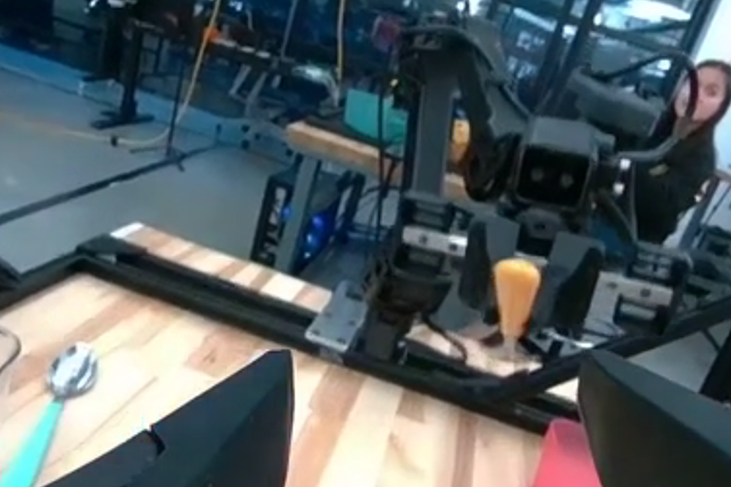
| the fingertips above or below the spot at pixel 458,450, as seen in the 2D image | above |
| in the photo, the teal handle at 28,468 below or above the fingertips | below |
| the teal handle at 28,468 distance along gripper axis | 26.7 centimetres |
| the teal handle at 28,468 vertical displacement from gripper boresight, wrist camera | down: 22.5 centimetres |
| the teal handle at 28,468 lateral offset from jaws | left: 25.9 centimetres |
